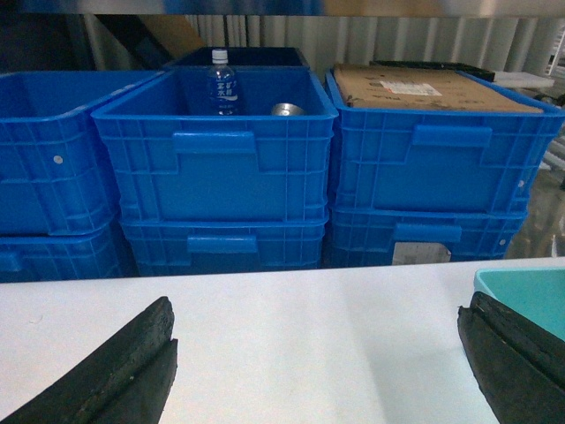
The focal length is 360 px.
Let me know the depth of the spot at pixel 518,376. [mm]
Roughly 82mm from the viewpoint.
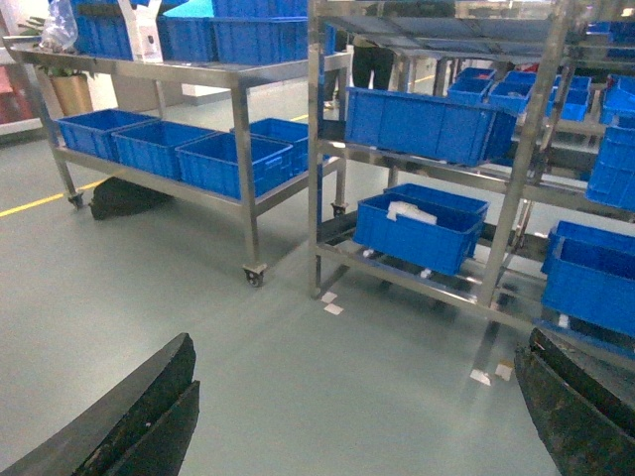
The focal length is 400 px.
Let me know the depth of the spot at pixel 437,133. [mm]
Roughly 1174mm from the viewpoint.
